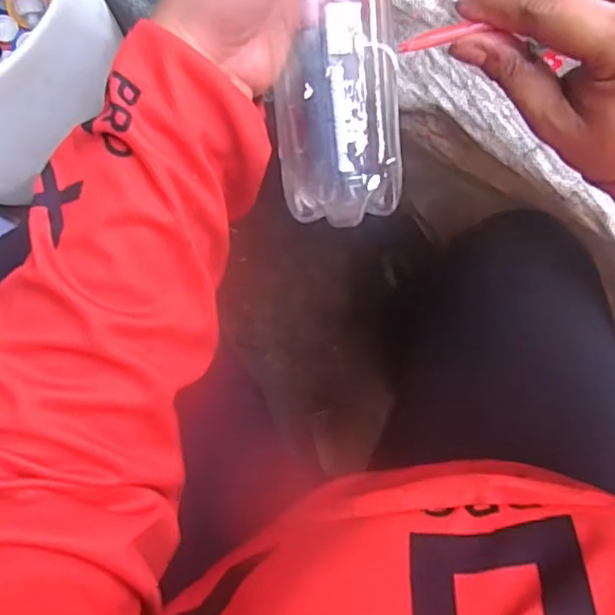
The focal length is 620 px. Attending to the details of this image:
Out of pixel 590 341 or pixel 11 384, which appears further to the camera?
pixel 590 341

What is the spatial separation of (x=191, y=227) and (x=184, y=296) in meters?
0.031

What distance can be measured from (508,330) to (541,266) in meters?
0.062

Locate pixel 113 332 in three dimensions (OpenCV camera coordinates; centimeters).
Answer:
(-7.4, 0.8, 24.1)

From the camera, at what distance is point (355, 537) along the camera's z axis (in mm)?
261

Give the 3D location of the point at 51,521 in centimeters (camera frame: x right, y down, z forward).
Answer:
(-9.0, 7.3, 23.0)

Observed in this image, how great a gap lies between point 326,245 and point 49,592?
799 mm

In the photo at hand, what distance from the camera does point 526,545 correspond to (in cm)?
26.4

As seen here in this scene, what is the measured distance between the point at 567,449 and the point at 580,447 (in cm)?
1.0

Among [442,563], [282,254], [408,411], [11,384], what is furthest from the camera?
[282,254]

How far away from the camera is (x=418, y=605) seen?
239 mm

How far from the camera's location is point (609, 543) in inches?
9.78

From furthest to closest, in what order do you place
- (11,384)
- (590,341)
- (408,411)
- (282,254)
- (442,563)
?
1. (282,254)
2. (408,411)
3. (590,341)
4. (442,563)
5. (11,384)

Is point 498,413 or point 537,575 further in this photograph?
point 498,413

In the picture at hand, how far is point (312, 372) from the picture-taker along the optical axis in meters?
0.990

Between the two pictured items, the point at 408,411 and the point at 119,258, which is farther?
the point at 408,411

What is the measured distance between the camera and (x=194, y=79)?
9.04 inches

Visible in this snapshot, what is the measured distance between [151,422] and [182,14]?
162 millimetres

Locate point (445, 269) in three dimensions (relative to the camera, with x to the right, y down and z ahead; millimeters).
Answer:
(128, -37, 571)

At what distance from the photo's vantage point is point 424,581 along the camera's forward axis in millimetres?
250

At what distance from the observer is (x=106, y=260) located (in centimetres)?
23.9

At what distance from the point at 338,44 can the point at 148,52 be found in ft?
0.243

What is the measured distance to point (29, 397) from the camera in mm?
234
